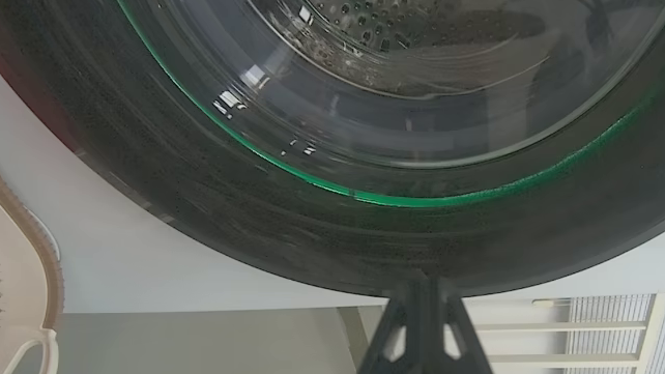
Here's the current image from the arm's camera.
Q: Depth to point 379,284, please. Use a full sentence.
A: The camera sees point 379,284 at a depth of 388 mm.
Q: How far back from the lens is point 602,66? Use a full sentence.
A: The distance between the lens and point 602,66 is 298 mm.
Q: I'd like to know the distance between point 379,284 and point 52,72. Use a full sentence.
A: The distance from point 379,284 to point 52,72 is 252 mm.
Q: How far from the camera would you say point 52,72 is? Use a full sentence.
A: The image puts point 52,72 at a depth of 339 mm.
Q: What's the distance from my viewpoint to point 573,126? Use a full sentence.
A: The distance between the lens and point 573,126 is 313 mm.
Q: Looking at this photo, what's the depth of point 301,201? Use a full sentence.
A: Point 301,201 sits 373 mm from the camera.
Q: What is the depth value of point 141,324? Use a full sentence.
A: Point 141,324 is at a depth of 812 mm.
